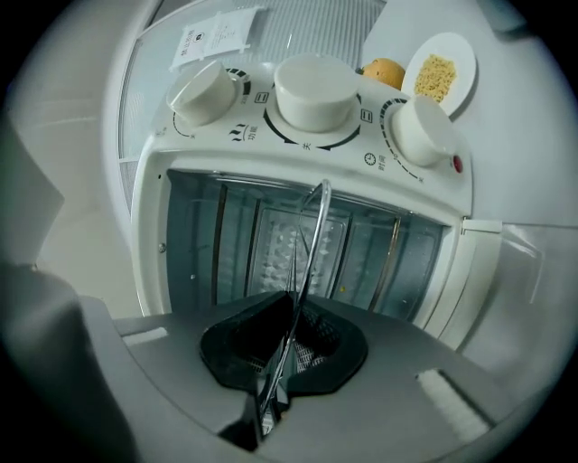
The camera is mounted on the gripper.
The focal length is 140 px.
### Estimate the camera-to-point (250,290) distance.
0.264 metres

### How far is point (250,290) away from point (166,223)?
0.211 metres

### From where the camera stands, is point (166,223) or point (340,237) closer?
Point (166,223)

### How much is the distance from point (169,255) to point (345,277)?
0.280 metres

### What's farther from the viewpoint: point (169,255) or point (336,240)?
Point (336,240)

